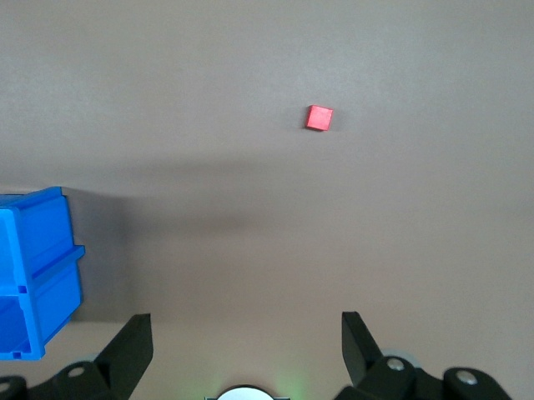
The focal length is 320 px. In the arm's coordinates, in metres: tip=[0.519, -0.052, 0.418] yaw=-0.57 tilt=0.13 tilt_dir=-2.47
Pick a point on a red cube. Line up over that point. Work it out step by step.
Red cube: at (319, 117)
Spot straight below the gripper: (270, 178)
Error right in the picture ≈ 0.082 m
Error up in the picture ≈ 0.104 m
Picture right, in the arm's axes = (cos(yaw), sin(yaw)) = (cos(-0.57), sin(-0.57)) = (0.842, -0.540)
Picture up, in the arm's axes = (-sin(yaw), cos(yaw)) = (0.540, 0.842)
Move = error right · picture right + error up · picture up = 0.082 · (0.842, -0.540) + 0.104 · (0.540, 0.842) = (0.125, 0.043) m
Goal = tip + move = (0.519, -0.052) + (0.125, 0.043) = (0.644, -0.009) m
Length of the move = √(0.125² + 0.043²) = 0.132 m
Lined up before moving (within 0.02 m)? 0.132 ≥ 0.02, so no
